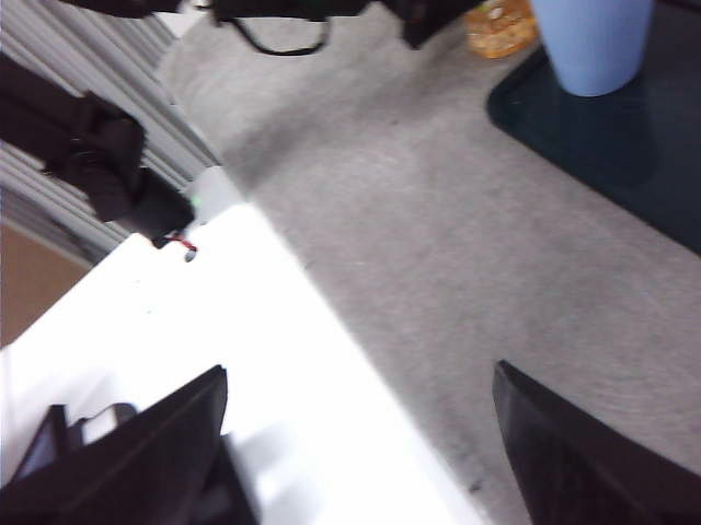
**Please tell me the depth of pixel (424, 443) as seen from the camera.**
Maybe 0.315 m.

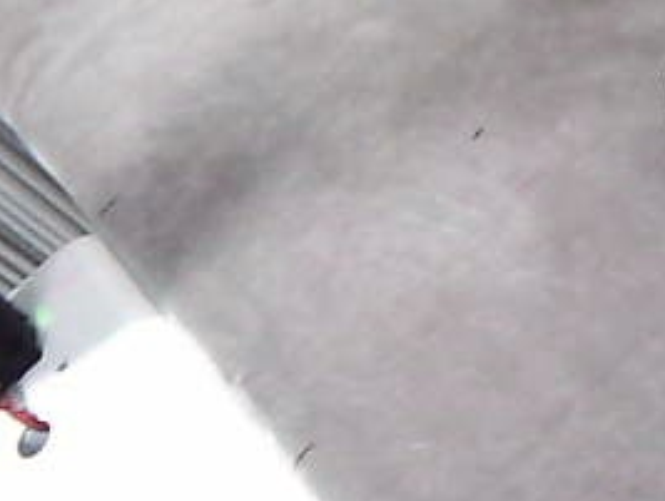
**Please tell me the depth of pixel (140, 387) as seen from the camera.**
Maybe 0.511 m.

